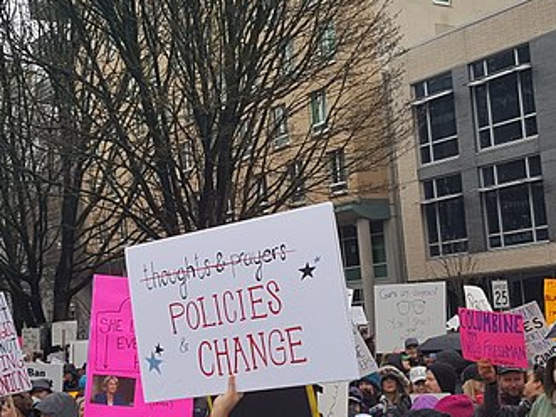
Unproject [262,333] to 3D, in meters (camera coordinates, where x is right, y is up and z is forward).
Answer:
(-0.08, -0.64, 5.23)

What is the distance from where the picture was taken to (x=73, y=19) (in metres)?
22.9

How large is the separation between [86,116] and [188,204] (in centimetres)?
344

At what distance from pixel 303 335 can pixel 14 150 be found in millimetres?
22261

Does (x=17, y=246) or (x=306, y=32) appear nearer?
(x=306, y=32)

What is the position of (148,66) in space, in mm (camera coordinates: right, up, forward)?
(-2920, 3196, 23102)

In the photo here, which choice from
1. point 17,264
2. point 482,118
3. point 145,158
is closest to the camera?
point 145,158

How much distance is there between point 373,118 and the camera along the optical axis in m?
24.0

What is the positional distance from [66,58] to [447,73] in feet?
72.1

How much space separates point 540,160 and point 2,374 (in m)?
31.7

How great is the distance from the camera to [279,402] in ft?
18.2

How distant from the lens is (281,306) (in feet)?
17.0

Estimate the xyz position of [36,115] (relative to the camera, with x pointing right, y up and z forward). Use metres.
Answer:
(-6.36, 2.45, 26.78)

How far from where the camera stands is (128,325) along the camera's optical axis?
7659mm

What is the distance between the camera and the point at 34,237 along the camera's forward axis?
29.3 m

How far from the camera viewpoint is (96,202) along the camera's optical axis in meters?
26.5

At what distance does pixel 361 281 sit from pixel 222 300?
1567 inches

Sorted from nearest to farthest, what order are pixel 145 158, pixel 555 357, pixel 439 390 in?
pixel 555 357
pixel 439 390
pixel 145 158

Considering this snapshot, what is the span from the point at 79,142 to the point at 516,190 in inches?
860

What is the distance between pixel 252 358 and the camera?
17.1 feet

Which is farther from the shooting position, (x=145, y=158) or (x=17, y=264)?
(x=17, y=264)

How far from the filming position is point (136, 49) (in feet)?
74.4

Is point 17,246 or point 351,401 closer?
point 351,401
